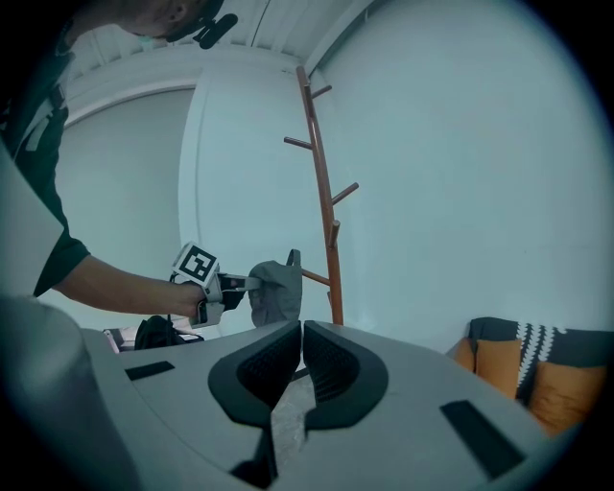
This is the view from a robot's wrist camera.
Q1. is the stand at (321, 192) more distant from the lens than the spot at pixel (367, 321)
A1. No

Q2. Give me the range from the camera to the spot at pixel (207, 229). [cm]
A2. From the viewpoint of this photo, the spot at pixel (207, 229) is 62.8 cm away.

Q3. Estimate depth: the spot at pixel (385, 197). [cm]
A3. Looking through the camera, the spot at pixel (385, 197) is about 69.3 cm away.

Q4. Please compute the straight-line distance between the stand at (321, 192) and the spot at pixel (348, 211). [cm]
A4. The spot at pixel (348, 211) lies at a distance from the stand at (321, 192) of about 58.7 cm.

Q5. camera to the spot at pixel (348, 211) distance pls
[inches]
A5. The spot at pixel (348, 211) has a depth from the camera of 35.6 in.

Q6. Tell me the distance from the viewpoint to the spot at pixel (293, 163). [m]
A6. The depth of the spot at pixel (293, 163) is 0.797 m.

